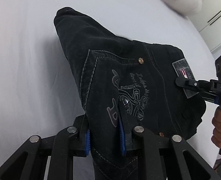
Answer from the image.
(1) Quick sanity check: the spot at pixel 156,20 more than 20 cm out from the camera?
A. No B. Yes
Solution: B
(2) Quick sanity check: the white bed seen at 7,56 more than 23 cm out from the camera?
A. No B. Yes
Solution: A
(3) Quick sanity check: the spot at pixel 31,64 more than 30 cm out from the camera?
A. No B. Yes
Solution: A
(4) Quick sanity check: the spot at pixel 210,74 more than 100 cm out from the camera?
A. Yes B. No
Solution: B
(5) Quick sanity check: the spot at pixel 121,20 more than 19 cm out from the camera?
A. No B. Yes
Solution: B
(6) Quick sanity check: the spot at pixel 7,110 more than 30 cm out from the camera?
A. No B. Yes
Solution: A
